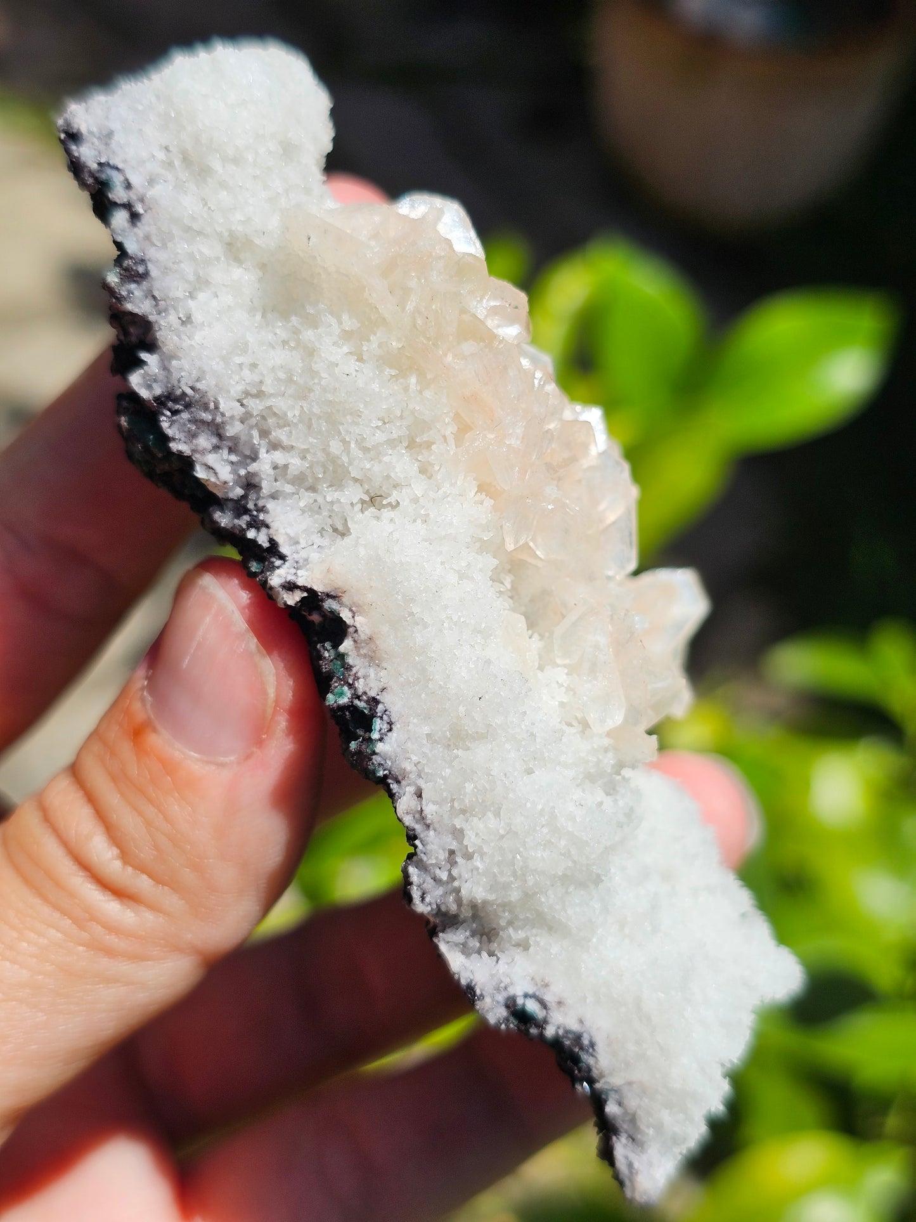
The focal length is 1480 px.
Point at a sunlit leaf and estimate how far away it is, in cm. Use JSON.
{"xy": [798, 366], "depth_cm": 28.9}
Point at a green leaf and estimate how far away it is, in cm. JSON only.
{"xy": [618, 330], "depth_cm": 29.0}
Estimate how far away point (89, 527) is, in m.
0.223
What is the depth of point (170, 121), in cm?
17.6
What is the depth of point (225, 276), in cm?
17.7
